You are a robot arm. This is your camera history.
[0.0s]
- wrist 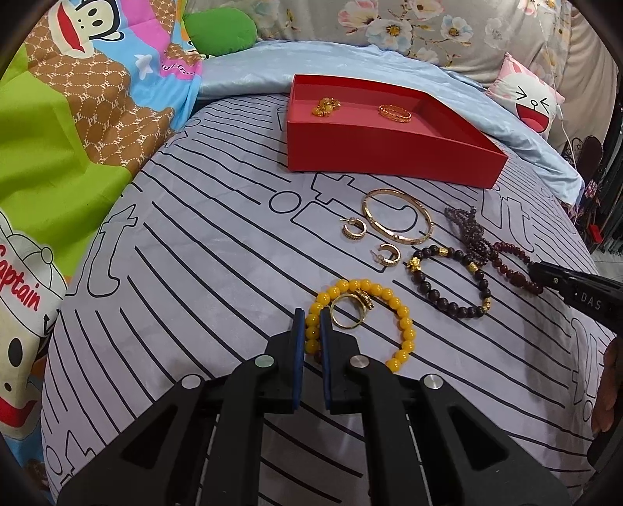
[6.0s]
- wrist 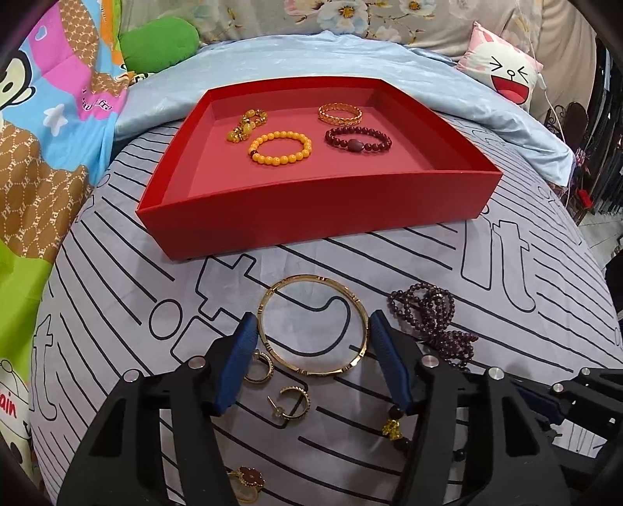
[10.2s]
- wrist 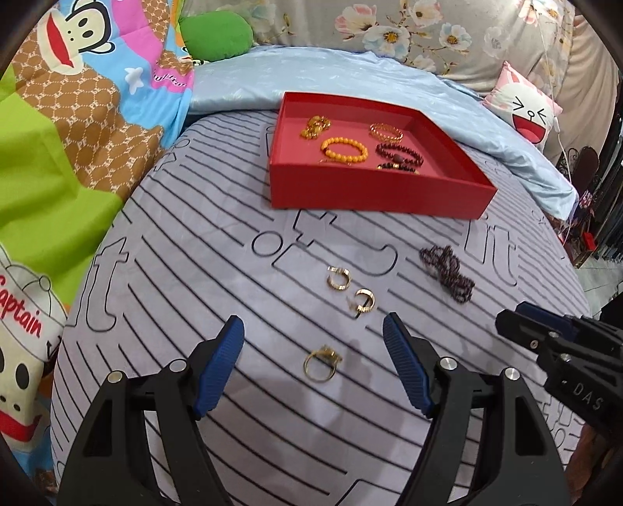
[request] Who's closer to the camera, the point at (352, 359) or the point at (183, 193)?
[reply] The point at (352, 359).
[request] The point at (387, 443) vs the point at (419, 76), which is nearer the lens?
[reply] The point at (387, 443).
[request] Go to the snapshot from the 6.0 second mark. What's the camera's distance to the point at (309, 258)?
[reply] About 0.15 m.
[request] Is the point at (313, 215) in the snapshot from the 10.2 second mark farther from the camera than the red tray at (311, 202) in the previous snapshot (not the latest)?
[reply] Yes.
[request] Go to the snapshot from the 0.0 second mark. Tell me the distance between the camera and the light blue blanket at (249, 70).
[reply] About 0.37 m.
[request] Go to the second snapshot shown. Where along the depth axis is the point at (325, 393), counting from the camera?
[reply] About 0.11 m.
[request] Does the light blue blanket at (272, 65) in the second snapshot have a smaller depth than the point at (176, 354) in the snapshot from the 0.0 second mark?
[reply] No.
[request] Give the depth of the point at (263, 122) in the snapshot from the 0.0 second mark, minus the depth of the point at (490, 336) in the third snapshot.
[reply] 0.13 m.
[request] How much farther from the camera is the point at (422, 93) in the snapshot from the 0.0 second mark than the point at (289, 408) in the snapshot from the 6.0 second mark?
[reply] 0.23 m.
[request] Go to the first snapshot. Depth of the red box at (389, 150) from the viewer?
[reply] About 0.19 m.
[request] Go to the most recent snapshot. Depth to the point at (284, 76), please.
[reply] About 0.44 m.
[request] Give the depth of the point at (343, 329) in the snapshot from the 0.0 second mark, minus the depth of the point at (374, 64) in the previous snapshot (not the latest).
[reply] -0.27 m.
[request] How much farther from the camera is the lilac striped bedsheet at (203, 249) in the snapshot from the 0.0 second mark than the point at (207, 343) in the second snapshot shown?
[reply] 0.04 m.
